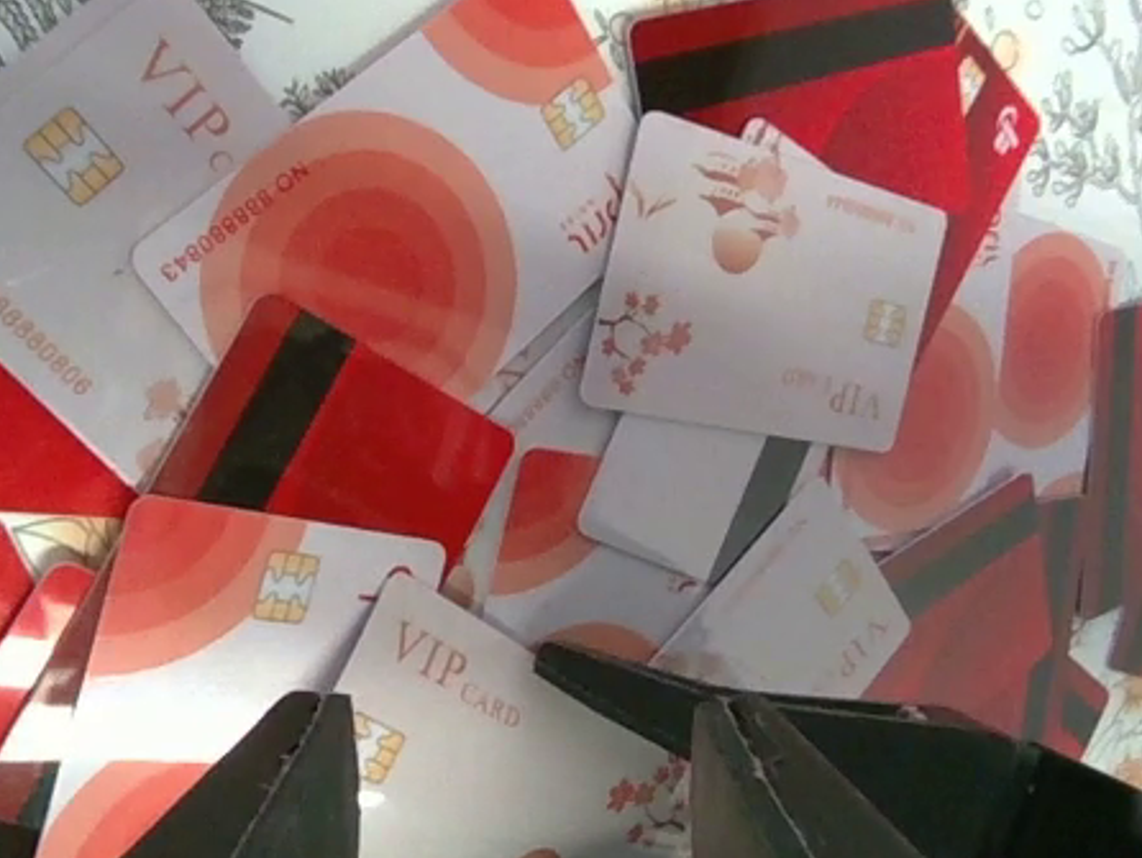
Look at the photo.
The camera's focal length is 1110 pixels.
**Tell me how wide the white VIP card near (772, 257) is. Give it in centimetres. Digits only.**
5.6

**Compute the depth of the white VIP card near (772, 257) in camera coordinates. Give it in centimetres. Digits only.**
21.7

